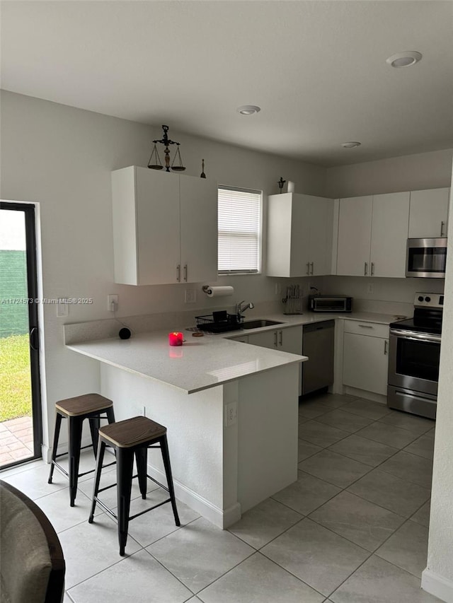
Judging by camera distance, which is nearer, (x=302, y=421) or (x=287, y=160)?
(x=302, y=421)

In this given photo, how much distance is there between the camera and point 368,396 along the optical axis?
472 cm

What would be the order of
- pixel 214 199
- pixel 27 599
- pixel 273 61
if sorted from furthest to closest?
1. pixel 214 199
2. pixel 273 61
3. pixel 27 599

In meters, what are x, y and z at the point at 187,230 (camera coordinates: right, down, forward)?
(-0.32, -0.60, 3.60)

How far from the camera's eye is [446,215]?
410cm

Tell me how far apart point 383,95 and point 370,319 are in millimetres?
2346

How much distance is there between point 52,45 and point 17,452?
2.76 metres

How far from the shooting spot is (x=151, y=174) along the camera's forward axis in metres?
3.30

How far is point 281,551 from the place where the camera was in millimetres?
2309

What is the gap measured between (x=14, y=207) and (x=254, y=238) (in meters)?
2.47

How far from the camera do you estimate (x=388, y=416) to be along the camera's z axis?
13.9 feet

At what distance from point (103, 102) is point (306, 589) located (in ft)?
10.5

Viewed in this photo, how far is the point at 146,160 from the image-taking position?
365 centimetres

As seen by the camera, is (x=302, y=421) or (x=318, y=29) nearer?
(x=318, y=29)

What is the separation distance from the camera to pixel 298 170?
5098mm

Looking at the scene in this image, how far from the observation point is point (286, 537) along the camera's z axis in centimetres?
242

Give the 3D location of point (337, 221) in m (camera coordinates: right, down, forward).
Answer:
(1.30, -0.93, 5.04)

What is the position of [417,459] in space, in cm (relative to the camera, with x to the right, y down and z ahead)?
(148, 122, 334)

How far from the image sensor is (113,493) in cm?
286

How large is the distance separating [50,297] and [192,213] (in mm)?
1304

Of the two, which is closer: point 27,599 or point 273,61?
point 27,599

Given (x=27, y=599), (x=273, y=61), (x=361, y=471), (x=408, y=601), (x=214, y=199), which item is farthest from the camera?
(x=214, y=199)

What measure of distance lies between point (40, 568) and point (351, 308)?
4635mm
